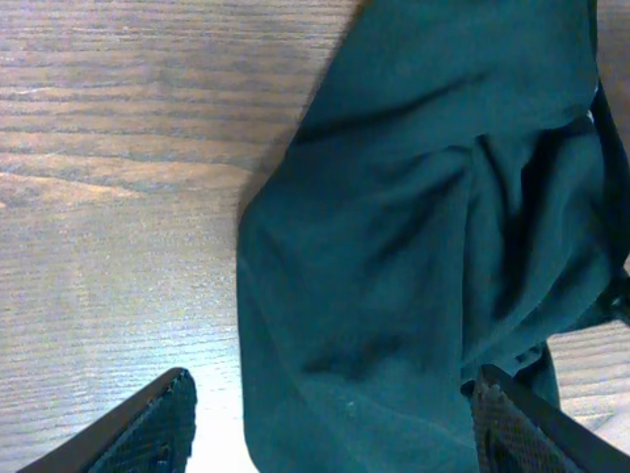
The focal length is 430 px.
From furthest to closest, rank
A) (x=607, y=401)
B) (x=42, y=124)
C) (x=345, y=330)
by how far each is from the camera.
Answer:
1. (x=607, y=401)
2. (x=42, y=124)
3. (x=345, y=330)

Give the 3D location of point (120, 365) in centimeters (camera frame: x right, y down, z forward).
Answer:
(-11.2, 7.5, 24.8)

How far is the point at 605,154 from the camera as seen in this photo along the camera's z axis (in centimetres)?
26.7

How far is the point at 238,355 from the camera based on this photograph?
0.842 ft

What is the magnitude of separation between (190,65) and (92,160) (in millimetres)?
85

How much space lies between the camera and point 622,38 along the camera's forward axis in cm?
31.3

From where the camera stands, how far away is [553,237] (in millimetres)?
232

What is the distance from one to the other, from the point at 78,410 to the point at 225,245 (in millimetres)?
124

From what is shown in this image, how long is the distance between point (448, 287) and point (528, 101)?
0.409 ft

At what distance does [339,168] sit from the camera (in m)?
0.250

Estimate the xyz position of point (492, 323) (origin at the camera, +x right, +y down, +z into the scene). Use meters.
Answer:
(0.095, 0.046, 0.224)

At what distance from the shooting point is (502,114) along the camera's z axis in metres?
0.252

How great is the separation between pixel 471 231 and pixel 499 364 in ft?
0.245

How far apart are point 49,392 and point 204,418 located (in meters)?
0.088

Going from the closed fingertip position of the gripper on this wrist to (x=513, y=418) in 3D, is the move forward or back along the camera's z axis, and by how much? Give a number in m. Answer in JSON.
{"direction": "back", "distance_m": 0.018}

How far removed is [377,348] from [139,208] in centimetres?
16.1

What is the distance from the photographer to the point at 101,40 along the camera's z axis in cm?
26.6

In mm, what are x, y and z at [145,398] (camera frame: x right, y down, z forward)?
(-34, 32, 85)

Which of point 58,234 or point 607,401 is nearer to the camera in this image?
point 58,234

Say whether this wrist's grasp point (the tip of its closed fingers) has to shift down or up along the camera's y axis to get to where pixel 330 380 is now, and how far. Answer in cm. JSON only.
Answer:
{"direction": "down", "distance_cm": 4.3}

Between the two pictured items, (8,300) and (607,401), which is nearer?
(8,300)

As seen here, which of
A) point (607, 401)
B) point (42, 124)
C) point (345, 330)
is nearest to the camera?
point (345, 330)

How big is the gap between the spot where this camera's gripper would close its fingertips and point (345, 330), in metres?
0.139

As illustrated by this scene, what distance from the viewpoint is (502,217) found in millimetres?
242

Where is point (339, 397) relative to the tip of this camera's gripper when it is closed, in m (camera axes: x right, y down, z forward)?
(0.012, 0.053, 0.134)

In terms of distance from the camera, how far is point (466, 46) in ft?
0.831

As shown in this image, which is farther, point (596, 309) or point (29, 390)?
point (596, 309)
